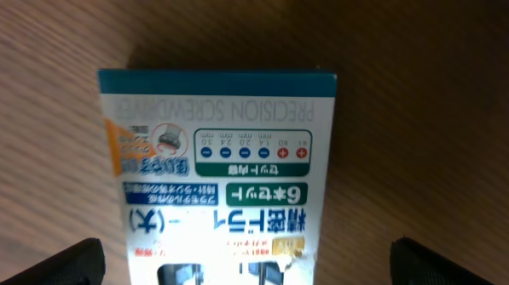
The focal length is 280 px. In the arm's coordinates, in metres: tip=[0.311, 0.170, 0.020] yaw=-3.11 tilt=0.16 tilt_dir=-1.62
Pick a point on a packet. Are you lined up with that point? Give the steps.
Packet: pixel (218, 134)
Spot straight below the gripper: (253, 238)
Offset right in the image ~ -0.012 m
Offset up in the image ~ 0.039 m
Image right, in the arm's axes = (cos(yaw), sin(yaw)) = (cos(-3.11), sin(-3.11)) = (-1.000, -0.032)
Image up, in the arm's axes = (-sin(yaw), cos(yaw)) = (0.032, -1.000)
Move = offset right * image right + offset up * image up = -0.012 * (-1.000, -0.032) + 0.039 * (0.032, -1.000) = (0.013, -0.039) m
New position = tip + move = (0.311, 0.170) + (0.013, -0.039) = (0.324, 0.131) m
Length of the move = sqrt(0.013**2 + (-0.039)**2) = 0.041 m
Lined up (within 0.02 m)? 0.041 >= 0.02, so no
